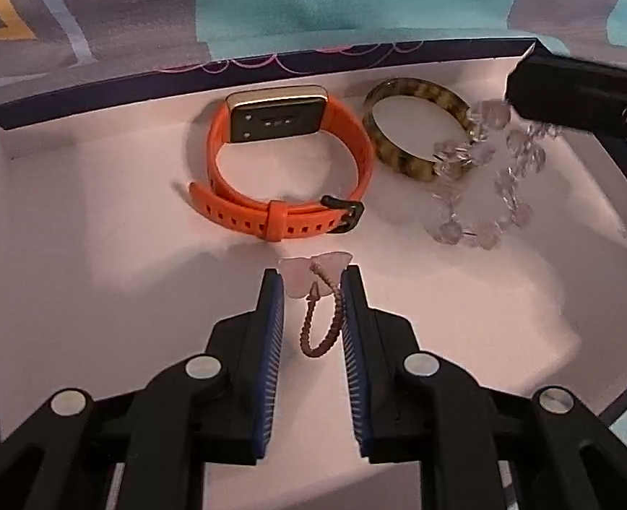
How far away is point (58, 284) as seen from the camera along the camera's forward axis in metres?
0.142

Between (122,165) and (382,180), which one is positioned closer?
(122,165)

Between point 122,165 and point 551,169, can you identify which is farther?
point 551,169

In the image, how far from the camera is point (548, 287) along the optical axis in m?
0.177

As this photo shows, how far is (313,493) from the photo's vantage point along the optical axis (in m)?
0.127

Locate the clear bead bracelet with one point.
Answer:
[485, 173]

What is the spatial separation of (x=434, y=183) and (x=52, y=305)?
0.533 feet

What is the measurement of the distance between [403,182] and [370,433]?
133 millimetres

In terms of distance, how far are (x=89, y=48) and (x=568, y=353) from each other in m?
0.294

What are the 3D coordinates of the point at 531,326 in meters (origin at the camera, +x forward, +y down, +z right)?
(0.167, 0.033, 0.089)

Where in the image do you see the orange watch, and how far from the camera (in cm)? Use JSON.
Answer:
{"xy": [286, 165], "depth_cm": 18.3}

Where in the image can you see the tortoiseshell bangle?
(413,129)

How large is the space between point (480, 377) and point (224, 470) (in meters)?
0.095

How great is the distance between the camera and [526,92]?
11.4 cm

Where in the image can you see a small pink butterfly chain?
(321, 302)

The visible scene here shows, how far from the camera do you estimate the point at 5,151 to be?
15.2cm

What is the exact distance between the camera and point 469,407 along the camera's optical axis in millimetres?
72

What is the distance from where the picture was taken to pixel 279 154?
0.185 meters

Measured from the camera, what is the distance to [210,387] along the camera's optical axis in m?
0.078

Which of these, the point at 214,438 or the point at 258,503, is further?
the point at 258,503

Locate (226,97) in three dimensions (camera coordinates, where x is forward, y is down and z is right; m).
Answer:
(0.180, -0.067, -0.038)
